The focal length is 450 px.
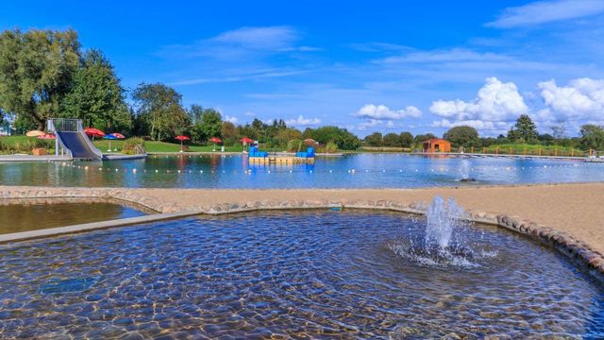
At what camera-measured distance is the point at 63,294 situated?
18.3 ft

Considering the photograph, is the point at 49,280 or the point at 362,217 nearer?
the point at 49,280

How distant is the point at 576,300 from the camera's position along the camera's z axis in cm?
578

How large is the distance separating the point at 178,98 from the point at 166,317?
62.7 m

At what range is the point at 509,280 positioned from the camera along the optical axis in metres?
6.52

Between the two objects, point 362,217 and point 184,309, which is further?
point 362,217

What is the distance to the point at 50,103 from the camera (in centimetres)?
4947

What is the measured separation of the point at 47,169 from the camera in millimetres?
24125

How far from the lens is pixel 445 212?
36.1 ft

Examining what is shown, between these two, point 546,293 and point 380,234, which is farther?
point 380,234

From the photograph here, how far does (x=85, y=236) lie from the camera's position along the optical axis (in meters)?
8.47

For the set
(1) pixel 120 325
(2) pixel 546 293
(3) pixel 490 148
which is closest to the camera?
(1) pixel 120 325

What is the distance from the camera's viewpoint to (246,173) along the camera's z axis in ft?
83.2

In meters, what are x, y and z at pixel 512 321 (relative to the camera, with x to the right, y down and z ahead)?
(2.42, 1.74, 5.12)

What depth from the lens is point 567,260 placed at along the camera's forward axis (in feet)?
24.6

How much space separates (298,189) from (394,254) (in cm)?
800

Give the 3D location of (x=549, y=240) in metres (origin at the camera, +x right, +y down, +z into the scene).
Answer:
(4.69, 1.33, 8.45)

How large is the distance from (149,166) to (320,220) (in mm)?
20583

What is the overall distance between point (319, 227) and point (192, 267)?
3.70 m

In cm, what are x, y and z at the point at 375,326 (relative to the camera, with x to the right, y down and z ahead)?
(80, 172, 491)

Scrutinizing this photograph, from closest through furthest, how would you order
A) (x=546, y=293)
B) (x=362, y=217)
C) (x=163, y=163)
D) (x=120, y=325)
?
(x=120, y=325) → (x=546, y=293) → (x=362, y=217) → (x=163, y=163)

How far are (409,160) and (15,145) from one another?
125 ft

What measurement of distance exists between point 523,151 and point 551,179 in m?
43.1
